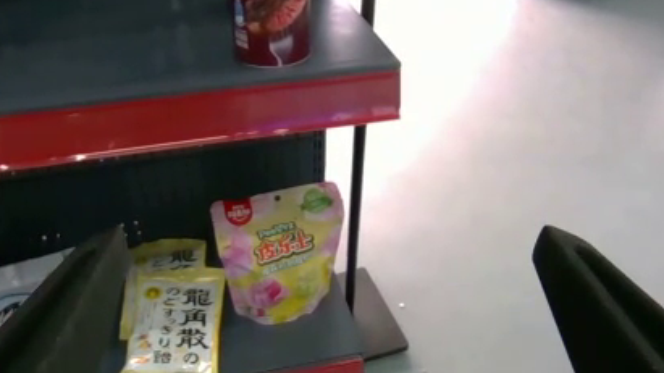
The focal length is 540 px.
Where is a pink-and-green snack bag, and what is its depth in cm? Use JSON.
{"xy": [277, 228], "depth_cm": 69.5}
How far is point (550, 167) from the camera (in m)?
2.003
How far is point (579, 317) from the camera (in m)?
0.108
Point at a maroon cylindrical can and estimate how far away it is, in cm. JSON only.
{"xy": [273, 18], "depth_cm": 40.9}
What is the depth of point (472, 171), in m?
1.965
